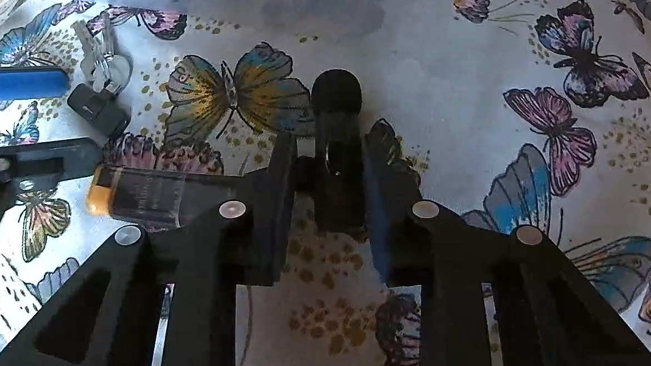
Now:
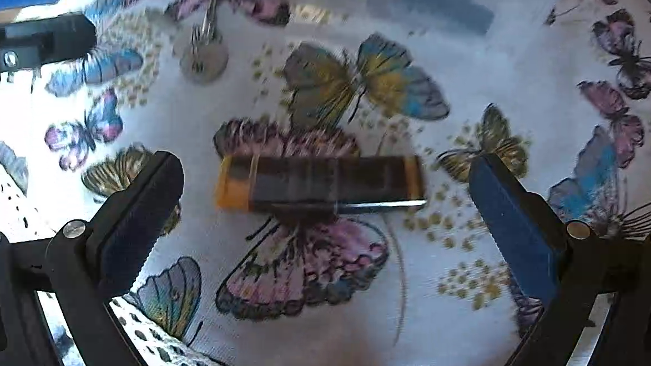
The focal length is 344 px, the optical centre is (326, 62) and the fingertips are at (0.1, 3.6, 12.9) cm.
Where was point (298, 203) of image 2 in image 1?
[148, 215]
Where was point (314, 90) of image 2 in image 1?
[190, 105]
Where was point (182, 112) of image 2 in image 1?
[83, 125]
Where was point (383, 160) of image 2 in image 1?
[239, 179]
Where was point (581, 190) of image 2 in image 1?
[493, 225]
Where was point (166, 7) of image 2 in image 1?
[86, 24]
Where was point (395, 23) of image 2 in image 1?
[288, 30]
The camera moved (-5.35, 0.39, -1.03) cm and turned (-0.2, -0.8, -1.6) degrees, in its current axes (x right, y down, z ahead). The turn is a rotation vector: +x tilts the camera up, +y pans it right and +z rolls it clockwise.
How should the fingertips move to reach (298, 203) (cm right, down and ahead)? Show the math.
Match in image 1: (148, 215)
Lens distortion: too large to triangulate
Estimated depth ≈ 11.5 cm
Right of the camera ≈ -1.0 cm
Down from the camera ≈ 5.0 cm
Offset = (right, down, depth) − fingertips = (-1.0, 5.0, 11.5) − (0.1, 3.6, 12.9) = (-1.1, 1.4, -1.4) cm
Would the fingertips close on that exact spot? yes
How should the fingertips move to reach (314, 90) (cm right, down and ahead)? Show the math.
Match in image 1: (190, 105)
Lens distortion: small
Without the rotation = (190, 105) rotated by (0.2, 0.8, 1.6) degrees = (194, 100)
Shift in x = 194 − 314 = -120 px
Pixels from centre = 194 − 326 = -132 px
Depth = (focal length × move right − pixels from centre × move ahead) / shift = (344 × (-5.35) − (-132) × (-1.03)) / (-120) = (-1840.4 − 135.96) / (-120) = -1976.36 / (-120) = 16.5 cm
Right of the camera = (x − centre x) × depth / focal length = (314 − 326) × 16.5 / 344 = -0.6 cm
Down from the camera = (y − centre y) × depth / focal length = (90 − 62) × 16.5 / 344 = 1.3 cm
Offset = (right, down, depth) − fingertips = (-0.6, 1.3, 16.5) − (0.1, 3.6, 12.9) = (-0.7, -2.3, 3.6) cm
Would the fingertips close on that exact spot? no
